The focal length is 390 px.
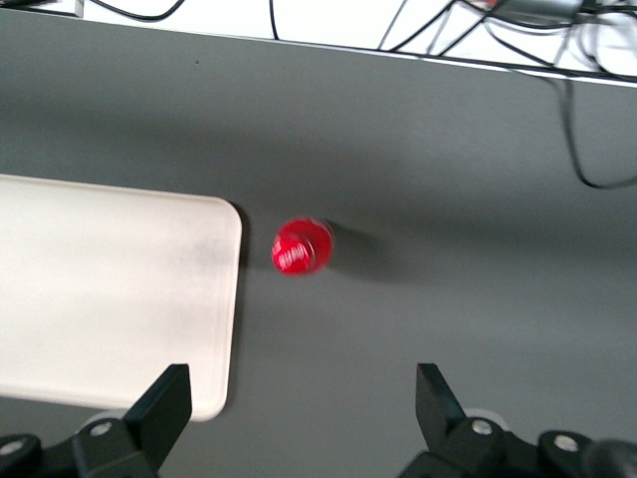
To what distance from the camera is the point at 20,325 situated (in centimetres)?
46.0

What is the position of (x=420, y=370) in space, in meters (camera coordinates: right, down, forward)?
(0.033, 0.044, 0.128)

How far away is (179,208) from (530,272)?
415 mm

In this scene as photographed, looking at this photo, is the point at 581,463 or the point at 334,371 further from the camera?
the point at 334,371

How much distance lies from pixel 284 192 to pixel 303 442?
11.83 inches

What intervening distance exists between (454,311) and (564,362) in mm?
145

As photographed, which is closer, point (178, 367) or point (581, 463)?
point (581, 463)

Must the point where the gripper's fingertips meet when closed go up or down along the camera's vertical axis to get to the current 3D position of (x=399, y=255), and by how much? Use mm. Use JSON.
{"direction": "up", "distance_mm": 35}

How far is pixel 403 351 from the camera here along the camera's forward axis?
1.481 feet

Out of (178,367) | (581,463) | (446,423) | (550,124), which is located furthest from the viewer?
(550,124)

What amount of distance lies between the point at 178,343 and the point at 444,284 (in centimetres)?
32.2

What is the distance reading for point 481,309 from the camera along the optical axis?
17.59 inches

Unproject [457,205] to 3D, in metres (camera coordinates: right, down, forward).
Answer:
(0.155, -0.039, 0.441)

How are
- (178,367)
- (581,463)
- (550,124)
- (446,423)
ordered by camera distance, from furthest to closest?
(550,124) > (178,367) > (446,423) > (581,463)

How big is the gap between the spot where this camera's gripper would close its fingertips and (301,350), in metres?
0.31

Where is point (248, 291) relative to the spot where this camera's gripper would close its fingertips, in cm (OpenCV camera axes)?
(-7.8, 0.8, 29.7)

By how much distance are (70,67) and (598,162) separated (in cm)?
62.1

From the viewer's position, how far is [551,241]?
17.35 inches

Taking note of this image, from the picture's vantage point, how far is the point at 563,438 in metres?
0.09

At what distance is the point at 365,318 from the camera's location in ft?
1.48

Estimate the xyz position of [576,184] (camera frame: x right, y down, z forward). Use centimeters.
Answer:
(29.2, -6.3, 43.7)

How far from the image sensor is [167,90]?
0.44 metres

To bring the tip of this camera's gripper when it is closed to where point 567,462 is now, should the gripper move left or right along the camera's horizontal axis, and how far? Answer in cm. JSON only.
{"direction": "right", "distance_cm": 6.2}

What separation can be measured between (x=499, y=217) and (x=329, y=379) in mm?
274

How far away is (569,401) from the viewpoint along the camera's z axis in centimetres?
45.0

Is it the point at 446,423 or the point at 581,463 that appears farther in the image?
the point at 446,423

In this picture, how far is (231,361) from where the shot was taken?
17.99 inches
